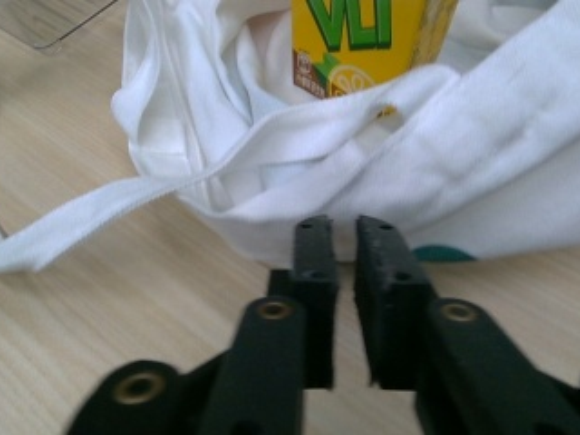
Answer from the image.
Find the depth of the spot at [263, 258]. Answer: That's 15.7 centimeters.
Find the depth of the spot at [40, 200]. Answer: That's 19.3 centimeters.
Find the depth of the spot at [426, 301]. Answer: That's 7.3 centimeters.
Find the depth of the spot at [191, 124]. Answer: That's 19.4 centimeters.
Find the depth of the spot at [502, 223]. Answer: That's 13.5 centimeters.
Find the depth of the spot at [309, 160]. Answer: That's 15.4 centimeters.
